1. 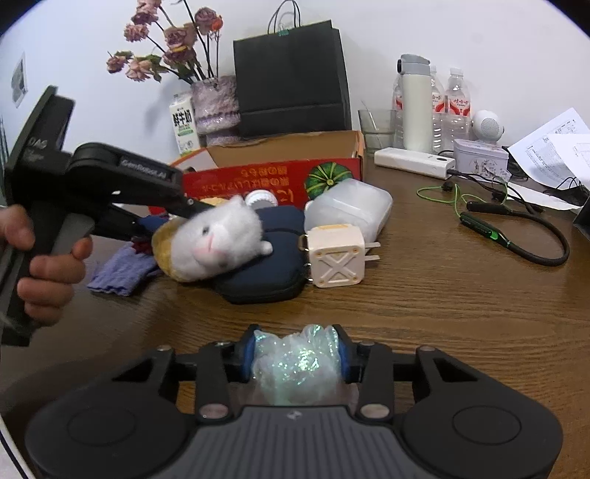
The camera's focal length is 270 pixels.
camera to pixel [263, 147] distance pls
About 51.7 centimeters

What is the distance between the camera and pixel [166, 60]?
About 50.3 centimeters

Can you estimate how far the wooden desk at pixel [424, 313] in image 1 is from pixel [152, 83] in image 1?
About 101.8 centimeters

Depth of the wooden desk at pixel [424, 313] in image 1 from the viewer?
About 18.3 centimeters

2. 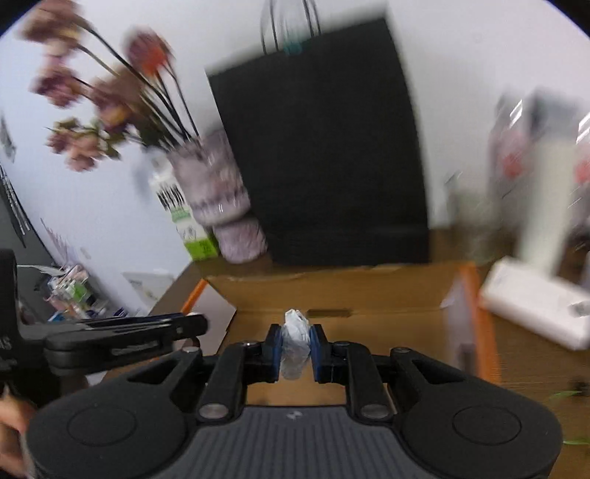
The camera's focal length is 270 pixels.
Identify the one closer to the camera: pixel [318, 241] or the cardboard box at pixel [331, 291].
The cardboard box at pixel [331, 291]

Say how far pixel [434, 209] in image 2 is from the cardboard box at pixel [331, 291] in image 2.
About 23.7 centimeters

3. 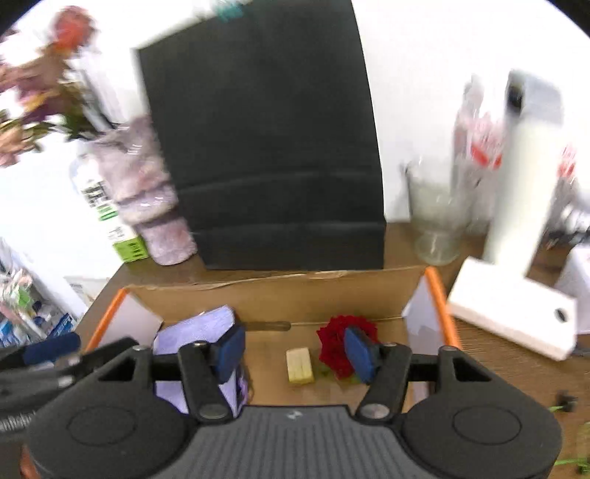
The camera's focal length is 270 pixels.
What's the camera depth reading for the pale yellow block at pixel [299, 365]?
About 23.2 centimeters

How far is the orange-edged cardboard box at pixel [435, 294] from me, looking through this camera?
About 19.0 centimeters

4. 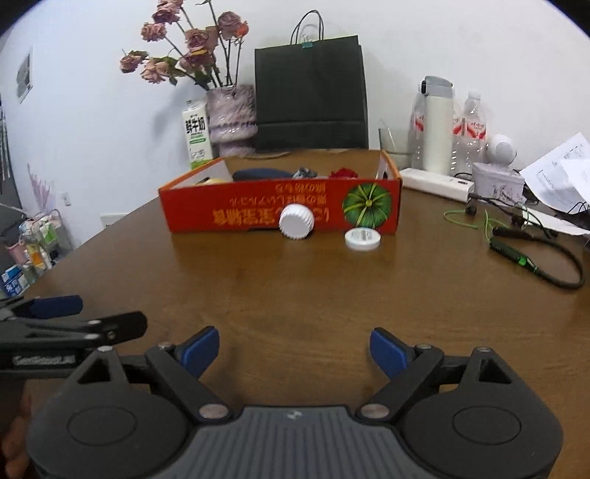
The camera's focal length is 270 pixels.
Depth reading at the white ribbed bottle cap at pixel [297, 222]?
About 31.2 centimeters

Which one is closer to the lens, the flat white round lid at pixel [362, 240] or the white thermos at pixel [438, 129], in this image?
The flat white round lid

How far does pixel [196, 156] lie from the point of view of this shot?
About 68.7 centimeters

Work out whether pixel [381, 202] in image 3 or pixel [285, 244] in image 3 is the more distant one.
Pixel [285, 244] in image 3

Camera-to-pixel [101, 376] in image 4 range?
About 6.7 centimeters

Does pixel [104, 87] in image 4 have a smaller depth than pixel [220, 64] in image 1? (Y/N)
N

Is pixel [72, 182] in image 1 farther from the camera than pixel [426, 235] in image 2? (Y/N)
N

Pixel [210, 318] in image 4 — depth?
About 22.1 centimeters

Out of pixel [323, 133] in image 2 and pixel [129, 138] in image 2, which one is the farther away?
Pixel [129, 138] in image 2

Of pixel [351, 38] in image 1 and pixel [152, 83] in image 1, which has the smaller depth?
Pixel [351, 38] in image 1

